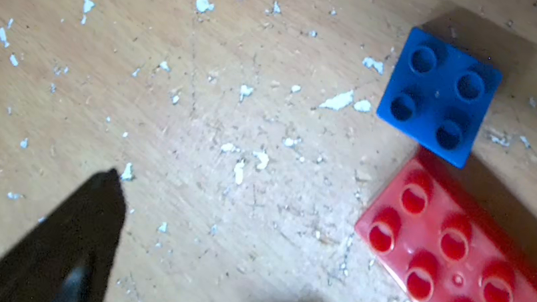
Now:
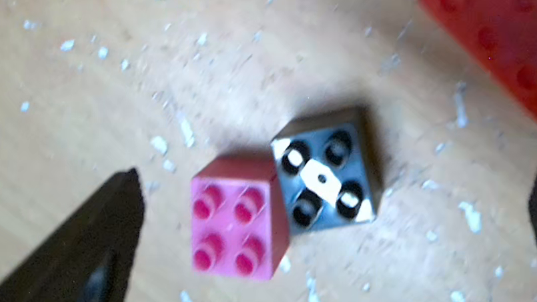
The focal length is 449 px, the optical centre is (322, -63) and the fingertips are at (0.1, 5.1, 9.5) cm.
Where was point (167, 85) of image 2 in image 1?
[130, 271]
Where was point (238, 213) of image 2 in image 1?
out of view
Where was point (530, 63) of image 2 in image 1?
out of view
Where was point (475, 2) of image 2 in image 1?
[405, 240]
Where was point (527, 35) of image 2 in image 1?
[459, 279]
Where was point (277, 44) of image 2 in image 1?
[232, 240]
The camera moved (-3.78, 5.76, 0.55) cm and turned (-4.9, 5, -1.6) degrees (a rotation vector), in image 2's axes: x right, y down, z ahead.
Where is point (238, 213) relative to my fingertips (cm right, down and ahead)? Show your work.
Same point in image 1: out of view, so can't triangulate
Estimated depth ≈ 15.9 cm
Right of the camera ≈ -3.0 cm
Down from the camera ≈ 9.1 cm
From the fingertips = (right, down, depth) − fingertips = (-3.0, 9.1, 15.9) − (0.1, 5.1, 9.5) = (-3.1, 4.0, 6.4) cm
Between the fingers? no
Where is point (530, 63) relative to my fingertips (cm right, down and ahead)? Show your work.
Same point in image 1: out of view, so can't triangulate
Estimated depth ≈ 14.0 cm
Right of the camera ≈ 6.5 cm
Down from the camera ≈ 3.6 cm
From the fingertips = (right, down, depth) − fingertips = (6.5, 3.6, 14.0) − (0.1, 5.1, 9.5) = (6.4, -1.5, 4.5) cm
Between the fingers? no
